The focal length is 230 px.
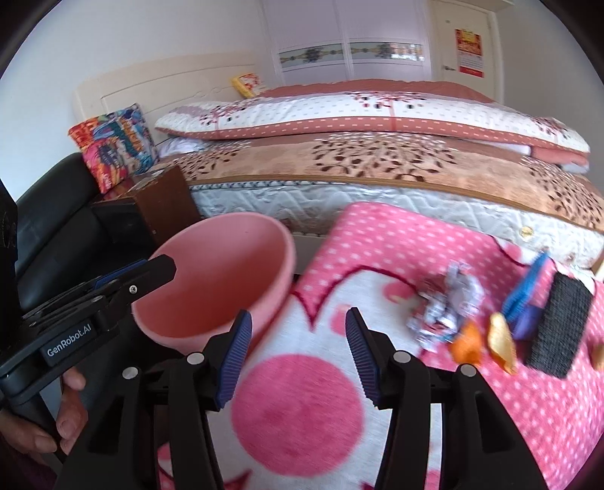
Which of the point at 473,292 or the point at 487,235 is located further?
the point at 487,235

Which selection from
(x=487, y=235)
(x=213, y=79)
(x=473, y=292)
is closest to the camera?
(x=473, y=292)

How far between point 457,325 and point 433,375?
0.130 meters

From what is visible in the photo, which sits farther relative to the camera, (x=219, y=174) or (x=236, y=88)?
(x=236, y=88)

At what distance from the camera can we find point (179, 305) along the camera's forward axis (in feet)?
1.080

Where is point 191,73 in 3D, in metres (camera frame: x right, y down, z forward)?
(-0.717, -1.205, 1.047)

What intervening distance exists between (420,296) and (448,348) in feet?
0.211

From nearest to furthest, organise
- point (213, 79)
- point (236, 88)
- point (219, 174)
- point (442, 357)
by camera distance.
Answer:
point (442, 357) → point (219, 174) → point (213, 79) → point (236, 88)

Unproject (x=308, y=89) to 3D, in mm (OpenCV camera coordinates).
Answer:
(55, -1168, 1324)

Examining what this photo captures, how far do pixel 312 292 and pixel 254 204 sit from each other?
18.44 inches

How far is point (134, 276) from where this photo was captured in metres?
0.112

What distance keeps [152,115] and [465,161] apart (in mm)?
1383

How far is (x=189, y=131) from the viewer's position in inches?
30.60

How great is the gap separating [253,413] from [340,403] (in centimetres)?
7.2

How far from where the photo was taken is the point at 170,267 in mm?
139

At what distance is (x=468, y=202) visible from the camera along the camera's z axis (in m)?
0.424

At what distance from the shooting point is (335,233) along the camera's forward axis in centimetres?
29.6

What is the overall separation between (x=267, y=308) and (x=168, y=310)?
0.618 feet

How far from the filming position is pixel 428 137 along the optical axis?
54.6 cm

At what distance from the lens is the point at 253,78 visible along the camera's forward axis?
1478mm

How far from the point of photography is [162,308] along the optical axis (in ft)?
0.940

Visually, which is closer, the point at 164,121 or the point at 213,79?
the point at 164,121

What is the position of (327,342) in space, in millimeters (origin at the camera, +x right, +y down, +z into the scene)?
(25, 80, 204)
